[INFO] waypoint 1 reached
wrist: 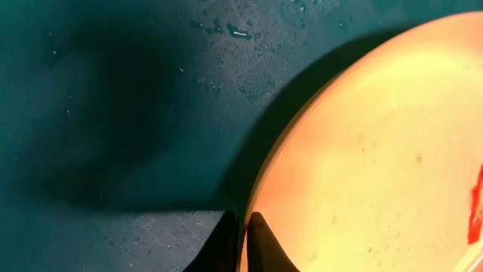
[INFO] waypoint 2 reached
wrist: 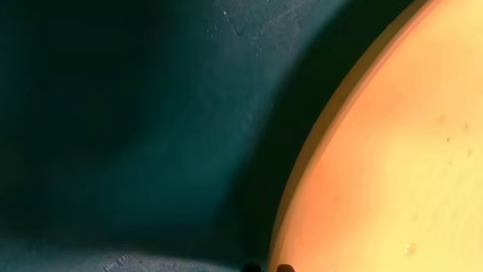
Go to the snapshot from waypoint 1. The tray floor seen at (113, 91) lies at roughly 0.083m from the camera.
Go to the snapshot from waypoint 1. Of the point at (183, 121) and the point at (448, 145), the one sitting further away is the point at (448, 145).
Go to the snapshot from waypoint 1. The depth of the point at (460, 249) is 0.160m.
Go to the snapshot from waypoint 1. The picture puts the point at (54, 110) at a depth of 0.080m.
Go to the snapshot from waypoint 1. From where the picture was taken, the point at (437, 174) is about 0.133m away.
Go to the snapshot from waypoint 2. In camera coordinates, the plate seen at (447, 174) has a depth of 0.102m.
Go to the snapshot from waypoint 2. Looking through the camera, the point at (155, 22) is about 0.075m away.
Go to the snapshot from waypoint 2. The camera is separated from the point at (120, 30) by 0.074m.
